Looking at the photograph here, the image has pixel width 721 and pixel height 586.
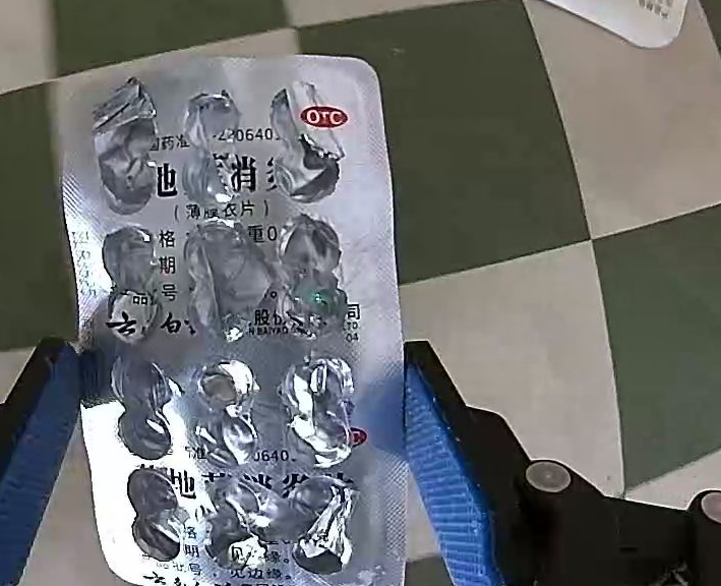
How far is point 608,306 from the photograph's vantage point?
6.88 inches

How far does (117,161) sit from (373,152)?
0.05 m

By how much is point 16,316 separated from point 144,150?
0.08 m

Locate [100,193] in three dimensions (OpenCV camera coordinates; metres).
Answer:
(-0.048, -0.018, 0.107)

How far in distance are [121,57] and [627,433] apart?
18.7cm

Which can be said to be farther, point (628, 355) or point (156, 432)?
point (628, 355)

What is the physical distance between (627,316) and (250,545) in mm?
124

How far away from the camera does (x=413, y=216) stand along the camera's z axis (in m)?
0.17

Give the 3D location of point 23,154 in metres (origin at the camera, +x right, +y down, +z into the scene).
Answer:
(-0.095, -0.038, 0.157)

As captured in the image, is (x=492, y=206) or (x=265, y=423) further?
(x=492, y=206)

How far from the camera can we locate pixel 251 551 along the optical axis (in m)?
0.11

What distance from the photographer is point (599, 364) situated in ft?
0.57

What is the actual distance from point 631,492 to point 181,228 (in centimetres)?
15.5

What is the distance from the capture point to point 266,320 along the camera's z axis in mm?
111

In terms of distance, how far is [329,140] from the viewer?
113 millimetres

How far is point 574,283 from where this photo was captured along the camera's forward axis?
0.17 meters

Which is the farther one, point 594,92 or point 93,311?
point 594,92

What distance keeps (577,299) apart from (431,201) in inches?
2.01

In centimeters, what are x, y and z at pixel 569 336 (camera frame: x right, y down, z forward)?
(6.0, 1.4, 17.3)

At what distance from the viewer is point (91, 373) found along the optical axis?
0.358 feet

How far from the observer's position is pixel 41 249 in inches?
6.19
